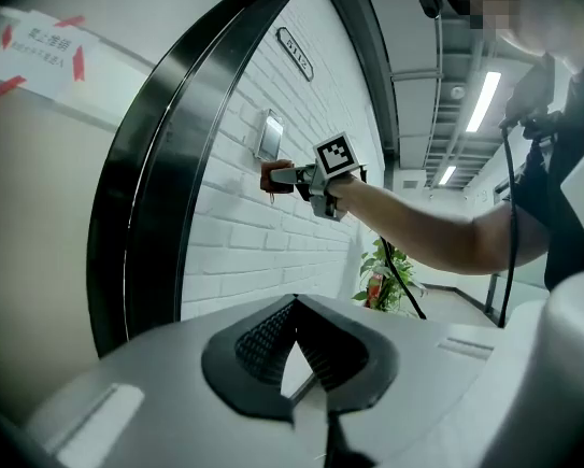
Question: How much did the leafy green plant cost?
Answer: I can't tell the plant's price from the photo.

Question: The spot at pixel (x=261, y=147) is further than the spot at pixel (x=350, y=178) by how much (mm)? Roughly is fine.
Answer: 107 mm

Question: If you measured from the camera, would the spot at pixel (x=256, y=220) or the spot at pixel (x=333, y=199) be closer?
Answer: the spot at pixel (x=333, y=199)

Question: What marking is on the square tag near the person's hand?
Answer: A blocky black-and-white pattern

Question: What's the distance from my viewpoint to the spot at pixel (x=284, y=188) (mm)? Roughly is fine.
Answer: 357 mm

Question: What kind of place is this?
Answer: An indoor hallway

